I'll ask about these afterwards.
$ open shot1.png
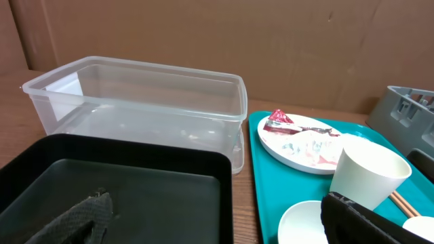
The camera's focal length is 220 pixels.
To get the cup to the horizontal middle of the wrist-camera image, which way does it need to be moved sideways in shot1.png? Left.
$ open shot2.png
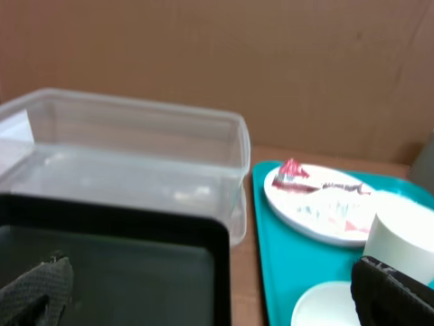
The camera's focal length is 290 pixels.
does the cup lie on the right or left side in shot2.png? Right.
